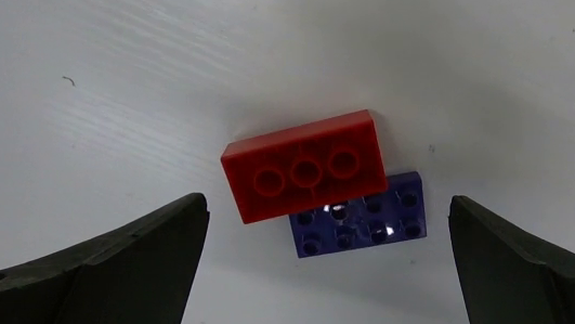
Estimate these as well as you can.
Are the fingers to the right of the red brick at <303, 165>? Yes or no? -> yes
Hey, is the purple brick at <361, 217> at most 3 cm away from the gripper's fingertips if you measure in a straight line? Yes or no? -> no
Is the purple brick at <361, 217> down or up from the red brick at <303, 165> as it appears in the image? -> down
If the gripper moves 7 cm forward, will its fingertips overshoot the red brick at <303, 165>? Yes or no? -> yes
